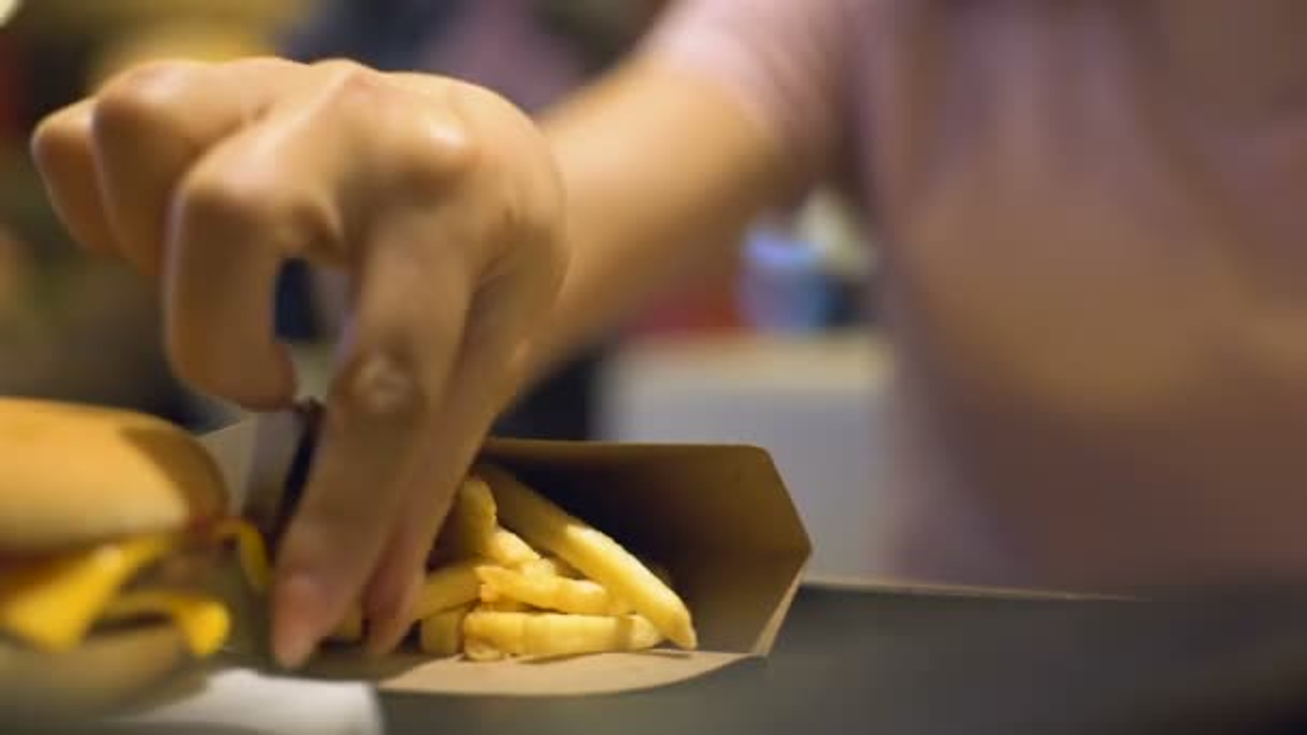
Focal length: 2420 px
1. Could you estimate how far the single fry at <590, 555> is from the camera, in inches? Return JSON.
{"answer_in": 20.6}
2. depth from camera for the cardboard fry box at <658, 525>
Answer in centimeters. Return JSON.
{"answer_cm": 55.8}
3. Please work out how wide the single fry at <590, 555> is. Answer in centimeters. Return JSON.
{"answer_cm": 1.0}
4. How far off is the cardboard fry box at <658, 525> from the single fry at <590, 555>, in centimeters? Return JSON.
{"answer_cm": 3.8}
